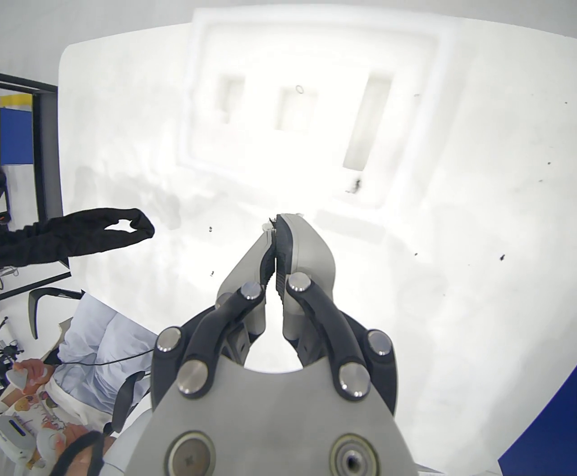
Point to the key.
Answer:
(270,220)

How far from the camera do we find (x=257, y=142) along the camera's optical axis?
0.270m

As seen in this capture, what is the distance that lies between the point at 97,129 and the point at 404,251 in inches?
23.73

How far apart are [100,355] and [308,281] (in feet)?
3.050

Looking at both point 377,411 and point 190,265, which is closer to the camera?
point 377,411

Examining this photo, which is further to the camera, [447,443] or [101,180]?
[101,180]

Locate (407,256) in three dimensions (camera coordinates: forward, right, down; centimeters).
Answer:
(26.3, 16.2, 3.2)

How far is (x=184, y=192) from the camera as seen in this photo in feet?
1.225

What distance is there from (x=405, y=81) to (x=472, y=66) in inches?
3.20

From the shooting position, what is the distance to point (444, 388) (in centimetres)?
27.6

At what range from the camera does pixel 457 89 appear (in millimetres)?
208

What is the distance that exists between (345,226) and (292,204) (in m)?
0.079

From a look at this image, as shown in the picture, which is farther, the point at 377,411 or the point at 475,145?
the point at 475,145

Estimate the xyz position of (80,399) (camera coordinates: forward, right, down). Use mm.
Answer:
(646, -647, 551)

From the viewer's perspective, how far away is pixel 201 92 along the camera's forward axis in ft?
0.920

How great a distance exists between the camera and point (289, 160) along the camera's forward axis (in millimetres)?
260

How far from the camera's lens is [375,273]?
28.2 centimetres

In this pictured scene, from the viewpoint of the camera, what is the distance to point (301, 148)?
0.829ft
